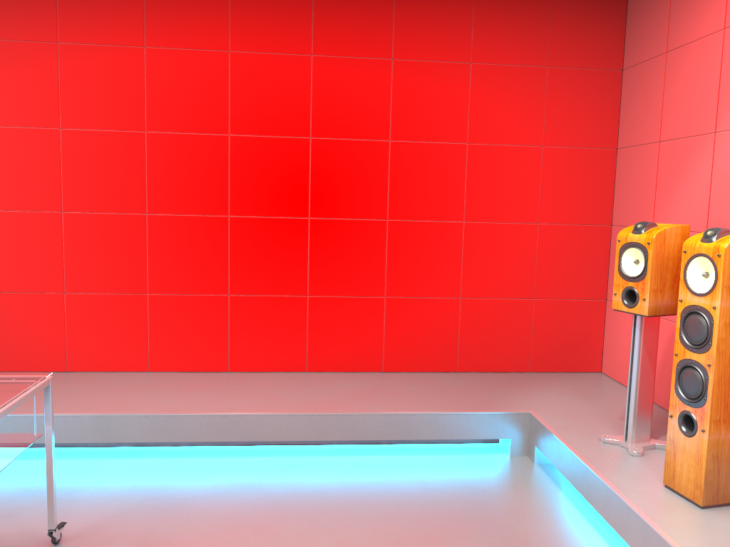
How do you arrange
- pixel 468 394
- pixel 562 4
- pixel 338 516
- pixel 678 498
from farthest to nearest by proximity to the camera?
pixel 562 4, pixel 468 394, pixel 338 516, pixel 678 498

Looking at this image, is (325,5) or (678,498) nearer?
(678,498)

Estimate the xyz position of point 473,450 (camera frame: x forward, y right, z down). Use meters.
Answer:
(3.53, 0.61, 0.99)

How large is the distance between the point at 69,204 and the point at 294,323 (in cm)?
155

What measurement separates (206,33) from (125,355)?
205 centimetres

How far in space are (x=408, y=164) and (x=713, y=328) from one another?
217 cm

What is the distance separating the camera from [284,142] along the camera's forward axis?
393cm

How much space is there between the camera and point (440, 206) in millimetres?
4069

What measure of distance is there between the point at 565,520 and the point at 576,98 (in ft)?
8.56

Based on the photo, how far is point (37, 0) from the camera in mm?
3704

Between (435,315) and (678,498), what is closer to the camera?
(678,498)

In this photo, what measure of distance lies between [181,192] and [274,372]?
50.4 inches

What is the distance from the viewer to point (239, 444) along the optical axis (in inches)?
138

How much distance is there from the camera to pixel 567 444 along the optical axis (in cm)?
298

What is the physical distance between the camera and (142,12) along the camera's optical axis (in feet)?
12.4

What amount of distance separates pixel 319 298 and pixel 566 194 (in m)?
1.75

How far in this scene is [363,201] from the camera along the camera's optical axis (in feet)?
13.2

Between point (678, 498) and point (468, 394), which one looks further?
point (468, 394)

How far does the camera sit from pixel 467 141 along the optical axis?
13.2ft

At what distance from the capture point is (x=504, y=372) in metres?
4.24

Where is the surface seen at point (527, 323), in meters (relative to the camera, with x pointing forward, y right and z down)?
(4.21, 1.09, 0.33)

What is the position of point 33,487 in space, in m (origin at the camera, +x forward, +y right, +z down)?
(2.94, -1.54, 1.00)

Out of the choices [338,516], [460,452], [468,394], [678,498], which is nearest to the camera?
[678,498]
